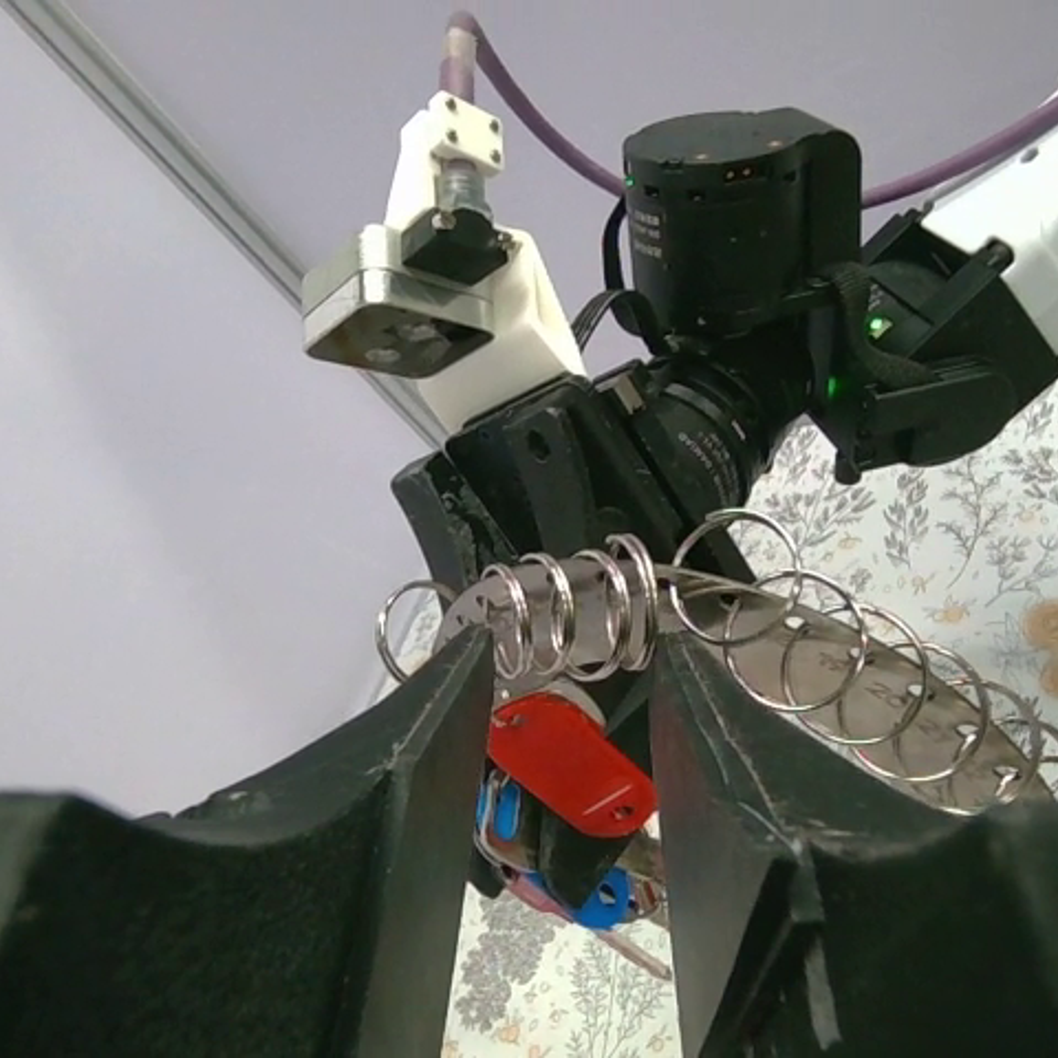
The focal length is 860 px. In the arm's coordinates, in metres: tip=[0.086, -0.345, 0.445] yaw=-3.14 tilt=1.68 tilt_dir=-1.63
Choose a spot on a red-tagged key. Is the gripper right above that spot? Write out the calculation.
Red-tagged key: pixel (545, 739)
Spot straight below the gripper: (590, 673)
Offset right in the image ≈ -0.027 m
Offset up in the image ≈ 0.010 m (as if seen from straight overhead; perspective puts the point's pixel below the landing spot)
Image right, in the arm's axes = (cos(yaw), sin(yaw)) = (cos(-3.14), sin(-3.14)) = (-1.000, -0.002)
Image up, in the arm's axes = (-sin(yaw), cos(yaw)) = (0.002, -1.000)
Move = offset right × image right + offset up × image up = -0.027 × (-1.000, -0.002) + 0.010 × (0.002, -1.000) = (0.027, -0.010) m
Goal = tip + move = (0.086, -0.345) + (0.027, -0.010) = (0.113, -0.355) m
Distance to move = √(0.027² + (-0.010)²) = 0.029 m
Lined up (within 0.02 m)? 0.029 ≥ 0.02, so no
